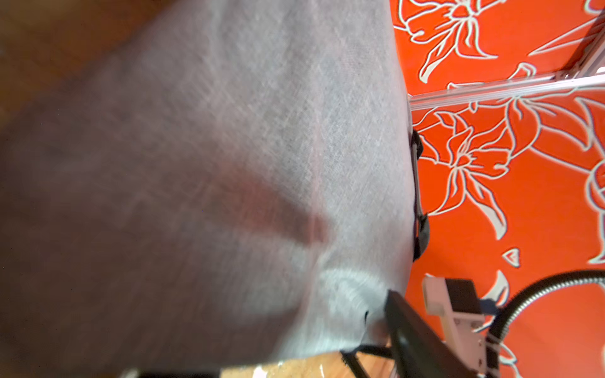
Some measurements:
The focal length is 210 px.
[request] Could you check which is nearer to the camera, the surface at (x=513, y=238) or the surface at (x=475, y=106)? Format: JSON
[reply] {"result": "surface at (x=513, y=238)"}
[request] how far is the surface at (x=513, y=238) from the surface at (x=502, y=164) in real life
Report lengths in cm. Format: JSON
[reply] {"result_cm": 18.6}
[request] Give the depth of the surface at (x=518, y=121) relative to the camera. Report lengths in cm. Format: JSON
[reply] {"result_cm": 58.1}
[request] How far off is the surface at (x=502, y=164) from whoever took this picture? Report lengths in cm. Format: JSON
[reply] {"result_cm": 57.7}
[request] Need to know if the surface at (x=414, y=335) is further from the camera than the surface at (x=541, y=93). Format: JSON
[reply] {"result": false}
